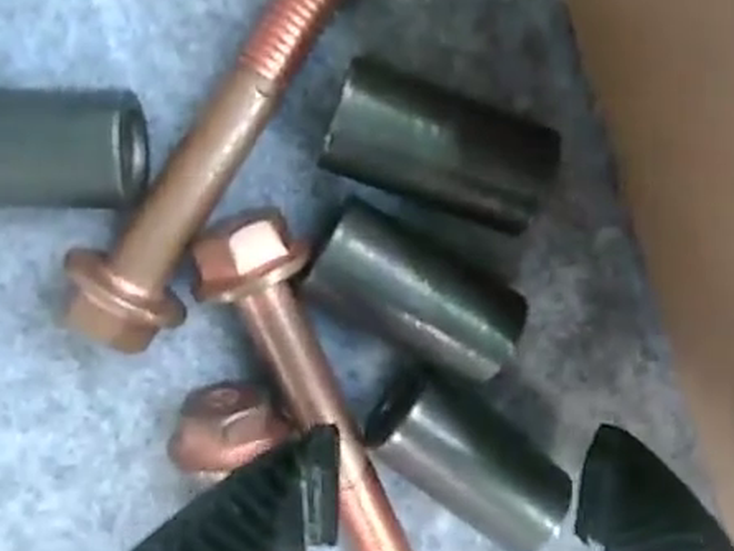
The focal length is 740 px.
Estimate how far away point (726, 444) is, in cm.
13.1
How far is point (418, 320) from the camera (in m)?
0.125
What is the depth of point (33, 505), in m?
0.140
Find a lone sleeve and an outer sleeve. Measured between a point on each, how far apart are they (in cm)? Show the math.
Lone sleeve: pixel (20, 144), depth ≈ 11.0 cm
Outer sleeve: pixel (439, 141), depth ≈ 11.6 cm
Offset in the image plane ≈ 6.2 cm
Depth offset = 11.6 − 11.0 = 0.6 cm
Total distance = √(offset in the image plane² + depth offset²) = √(6.2² + 0.6²) = 6.2 cm
